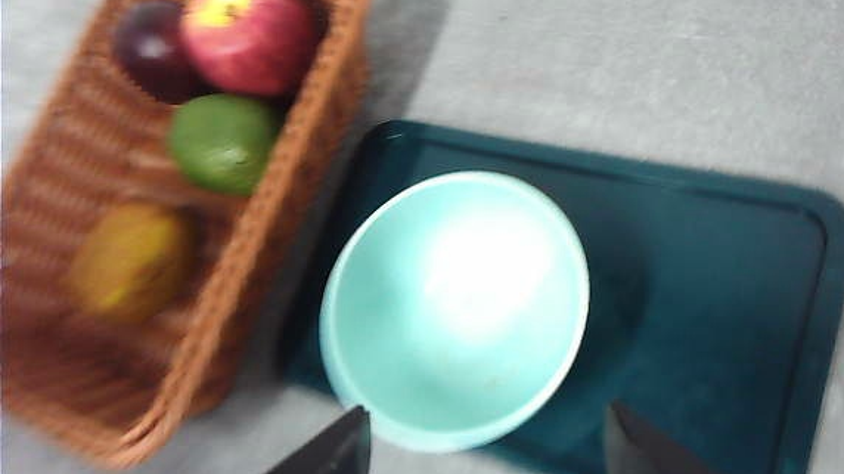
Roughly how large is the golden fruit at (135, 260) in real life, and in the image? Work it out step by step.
True span ≈ 6.8 cm
Opposite edges: (99, 316), (169, 208)
Apparent span = √((169 − 99)² + (316 − 208)²) = 129 px
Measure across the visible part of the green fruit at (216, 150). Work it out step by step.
True span ≈ 5.2 cm
Opposite edges: (205, 186), (234, 97)
Apparent span = √((234 − 205)² + (186 − 97)²) = 94 px
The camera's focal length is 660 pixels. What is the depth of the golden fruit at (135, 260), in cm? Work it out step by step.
Depth = focal length × true span / apparent span = 660 × 6.8 / 129 = 34.8 cm
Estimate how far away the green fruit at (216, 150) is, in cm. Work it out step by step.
Depth = focal length × true span / apparent span = 660 × 5.2 / 94 = 36.5 cm
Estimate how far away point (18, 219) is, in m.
0.40
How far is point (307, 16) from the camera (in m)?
0.38
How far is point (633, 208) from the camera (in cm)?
33.5
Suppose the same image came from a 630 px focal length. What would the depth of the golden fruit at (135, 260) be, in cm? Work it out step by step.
Depth = focal length × true span / apparent span = 630 × 6.8 / 129 = 33.2 cm
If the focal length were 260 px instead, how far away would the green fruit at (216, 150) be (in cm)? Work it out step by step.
Depth = focal length × true span / apparent span = 260 × 5.2 / 94 = 14.4 cm
